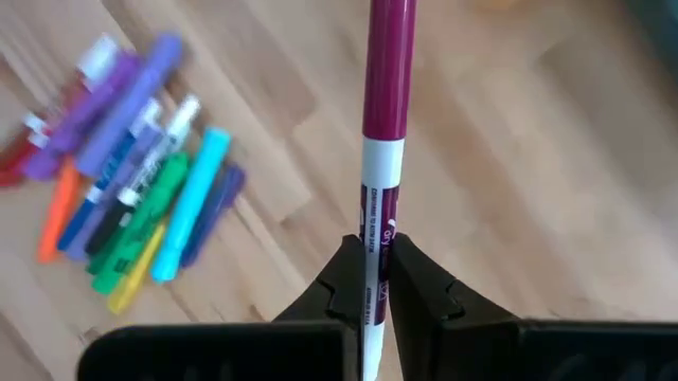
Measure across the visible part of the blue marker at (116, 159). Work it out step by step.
Actual span ≈ 13.4 cm
Opposite edges: (57, 247), (157, 101)
Apparent span = √((157 − 57)² + (247 − 101)²) = 177 px
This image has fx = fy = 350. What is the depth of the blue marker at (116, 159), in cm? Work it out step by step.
Depth = focal length × actual span ÷ apparent span = 350 × 13.4 ÷ 177 = 26.5 cm
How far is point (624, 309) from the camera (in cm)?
24.4
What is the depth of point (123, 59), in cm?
24.4
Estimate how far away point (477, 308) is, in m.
0.06
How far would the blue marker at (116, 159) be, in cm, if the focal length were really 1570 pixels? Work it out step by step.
Depth = focal length × actual span ÷ apparent span = 1570 × 13.4 ÷ 177 = 118.9 cm
